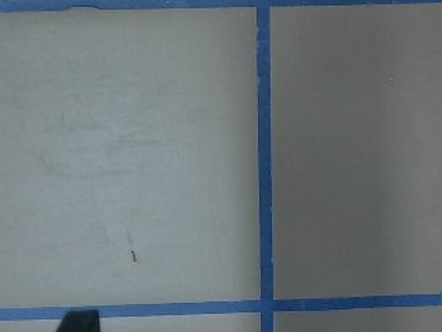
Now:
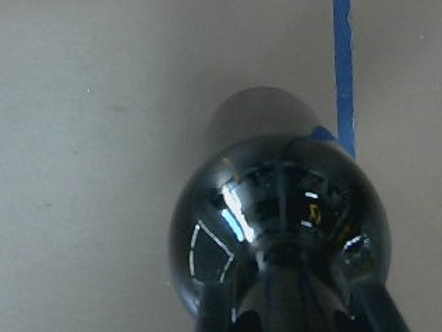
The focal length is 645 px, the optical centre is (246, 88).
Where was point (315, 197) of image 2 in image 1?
out of view
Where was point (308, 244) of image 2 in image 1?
moved
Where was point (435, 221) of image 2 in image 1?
out of view
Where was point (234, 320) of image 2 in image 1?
on the gripper
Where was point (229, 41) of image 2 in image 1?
out of view
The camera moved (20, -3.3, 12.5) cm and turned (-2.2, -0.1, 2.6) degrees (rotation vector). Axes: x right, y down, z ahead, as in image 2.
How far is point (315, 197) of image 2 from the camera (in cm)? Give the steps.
Same point in image 1: out of view, so can't triangulate
Depth by eye ≈ 19.5 cm
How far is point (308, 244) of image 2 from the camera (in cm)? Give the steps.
Same point in image 1: it moved, so can't triangulate
Depth by eye ≈ 18.0 cm
